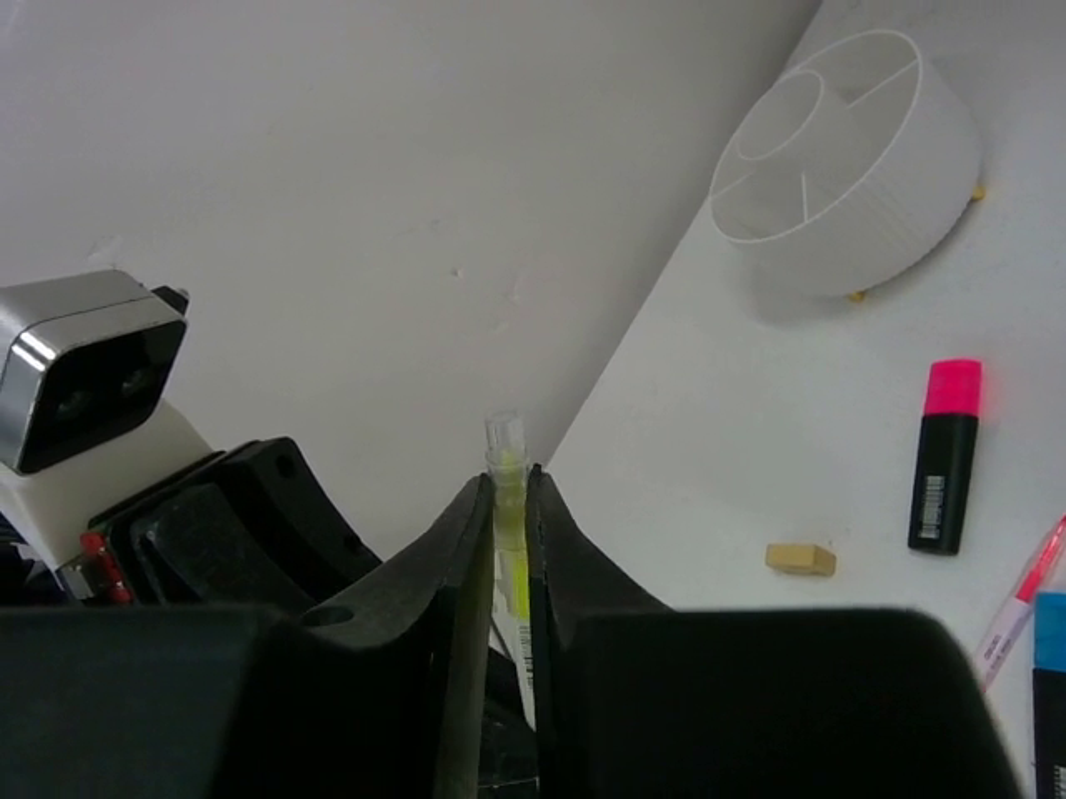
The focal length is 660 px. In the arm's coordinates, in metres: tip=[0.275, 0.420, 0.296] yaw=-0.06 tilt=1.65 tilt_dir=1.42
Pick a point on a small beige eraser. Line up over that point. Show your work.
Small beige eraser: pixel (793, 558)
Going straight down, the gripper lands at: (1051, 752)
Error right in the image ≈ -0.067 m
Error up in the image ≈ 0.117 m
Image right, in the arm's axes = (cos(yaw), sin(yaw)) = (cos(-0.06), sin(-0.06)) = (0.998, -0.060)
Image up, in the arm's axes = (-sin(yaw), cos(yaw)) = (0.060, 0.998)
Move = error right * image right + error up * image up = -0.067 * (0.998, -0.060) + 0.117 * (0.060, 0.998) = (-0.060, 0.121) m
Goal = tip + move = (0.275, 0.420) + (-0.060, 0.121) = (0.215, 0.541) m
Length of the move = sqrt((-0.060)^2 + 0.121^2) = 0.135 m
Lined up to begin with (within 0.02 m)? 0.135 >= 0.02, so no
